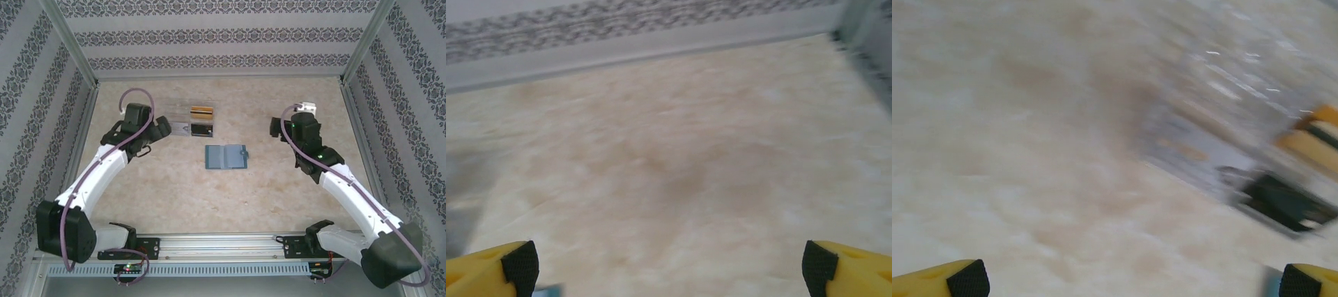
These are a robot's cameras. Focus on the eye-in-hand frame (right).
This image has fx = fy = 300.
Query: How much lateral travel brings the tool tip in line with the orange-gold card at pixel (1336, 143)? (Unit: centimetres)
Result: 15.3 cm right
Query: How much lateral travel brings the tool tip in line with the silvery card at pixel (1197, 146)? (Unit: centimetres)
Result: 5.3 cm right
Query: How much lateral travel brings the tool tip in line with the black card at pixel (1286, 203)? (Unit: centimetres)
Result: 13.5 cm right
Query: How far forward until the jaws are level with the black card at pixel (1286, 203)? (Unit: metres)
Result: 0.156 m
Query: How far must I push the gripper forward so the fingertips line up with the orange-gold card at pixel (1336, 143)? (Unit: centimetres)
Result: 14.4 cm
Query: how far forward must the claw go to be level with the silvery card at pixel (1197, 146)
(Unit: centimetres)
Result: 16.6 cm
